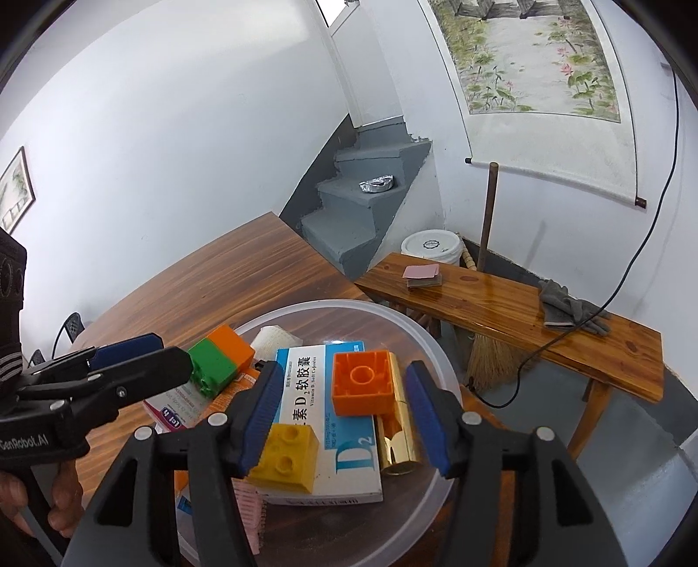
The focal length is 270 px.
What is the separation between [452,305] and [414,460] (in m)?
0.64

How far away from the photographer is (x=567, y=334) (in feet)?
1.51

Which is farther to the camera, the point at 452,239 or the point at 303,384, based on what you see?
the point at 452,239

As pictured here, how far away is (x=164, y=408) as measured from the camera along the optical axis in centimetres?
14.1

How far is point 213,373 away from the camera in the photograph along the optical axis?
0.501 ft

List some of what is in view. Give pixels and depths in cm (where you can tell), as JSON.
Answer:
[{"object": "gold tube", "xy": [397, 441], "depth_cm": 12.4}, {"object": "clear plastic bowl", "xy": [436, 349]}, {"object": "orange brick", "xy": [362, 384], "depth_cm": 13.3}, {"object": "blue-and-white box", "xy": [323, 419], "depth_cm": 14.1}, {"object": "yellow brick", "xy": [286, 452], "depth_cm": 10.6}, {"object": "wooden bench", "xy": [524, 314], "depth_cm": 57.2}]

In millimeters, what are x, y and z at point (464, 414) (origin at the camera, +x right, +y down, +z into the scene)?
(40, 38, 77)

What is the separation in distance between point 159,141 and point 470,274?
209.0 cm

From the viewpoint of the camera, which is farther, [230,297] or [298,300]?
[230,297]

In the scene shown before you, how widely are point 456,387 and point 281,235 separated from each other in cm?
51.1

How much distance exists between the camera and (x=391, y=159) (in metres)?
1.23

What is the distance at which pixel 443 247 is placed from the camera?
3.805 feet

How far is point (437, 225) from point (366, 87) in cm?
110.2

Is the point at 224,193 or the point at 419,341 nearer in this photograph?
the point at 419,341

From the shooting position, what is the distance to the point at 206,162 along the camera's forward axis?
1.56 m

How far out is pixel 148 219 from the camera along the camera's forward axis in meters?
1.55

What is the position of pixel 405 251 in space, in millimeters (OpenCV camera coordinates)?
(291, -225, 1226)

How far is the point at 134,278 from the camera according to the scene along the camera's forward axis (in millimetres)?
1678
